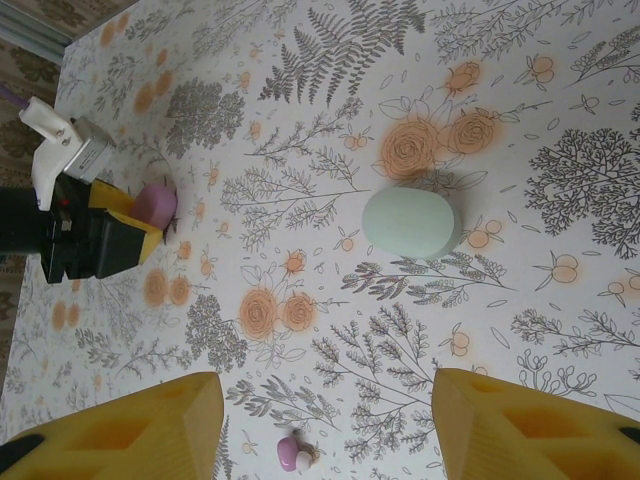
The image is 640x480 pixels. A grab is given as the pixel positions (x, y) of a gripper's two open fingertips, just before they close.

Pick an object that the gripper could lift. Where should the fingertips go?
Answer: [[406, 275], [426, 178]]

